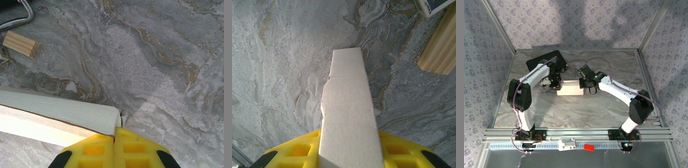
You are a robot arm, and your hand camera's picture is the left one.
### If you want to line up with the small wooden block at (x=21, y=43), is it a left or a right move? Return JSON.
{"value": "left"}

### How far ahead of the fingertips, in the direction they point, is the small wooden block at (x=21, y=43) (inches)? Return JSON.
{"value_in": 7.1}

